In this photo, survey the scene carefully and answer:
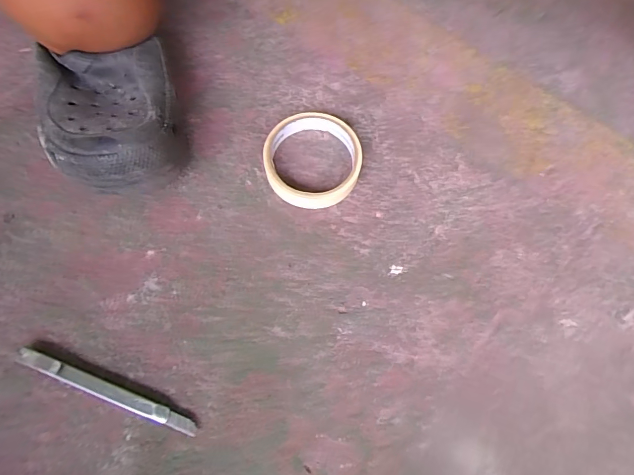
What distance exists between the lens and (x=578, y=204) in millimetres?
371

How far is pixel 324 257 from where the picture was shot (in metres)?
0.344

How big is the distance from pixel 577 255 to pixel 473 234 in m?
0.090

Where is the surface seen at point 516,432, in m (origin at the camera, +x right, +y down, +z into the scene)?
(0.151, 0.148, 0.306)

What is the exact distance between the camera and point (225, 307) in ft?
1.075

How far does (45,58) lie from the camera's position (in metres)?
0.361

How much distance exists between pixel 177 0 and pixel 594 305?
1.717 ft

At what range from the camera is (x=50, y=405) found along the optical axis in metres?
0.299

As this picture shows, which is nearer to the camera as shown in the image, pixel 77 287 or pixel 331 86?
pixel 77 287

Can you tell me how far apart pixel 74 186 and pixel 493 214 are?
383 millimetres

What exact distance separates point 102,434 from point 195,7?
43.8cm

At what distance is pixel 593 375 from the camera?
0.321 metres

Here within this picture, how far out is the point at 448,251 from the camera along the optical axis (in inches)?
13.72

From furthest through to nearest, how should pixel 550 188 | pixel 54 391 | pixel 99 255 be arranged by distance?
1. pixel 550 188
2. pixel 99 255
3. pixel 54 391

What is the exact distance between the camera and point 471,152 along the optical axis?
1.269 feet

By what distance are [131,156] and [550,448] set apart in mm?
388

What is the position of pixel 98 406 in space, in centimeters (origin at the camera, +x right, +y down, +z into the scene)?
(-16.5, 12.8, 30.0)

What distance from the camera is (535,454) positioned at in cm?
30.1

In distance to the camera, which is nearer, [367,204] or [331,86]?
[367,204]

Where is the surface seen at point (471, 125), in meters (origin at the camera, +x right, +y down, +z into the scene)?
(0.152, -0.111, 0.397)

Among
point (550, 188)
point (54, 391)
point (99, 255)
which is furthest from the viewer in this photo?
point (550, 188)

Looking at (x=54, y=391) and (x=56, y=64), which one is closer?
(x=54, y=391)

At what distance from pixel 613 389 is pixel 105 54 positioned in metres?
0.504
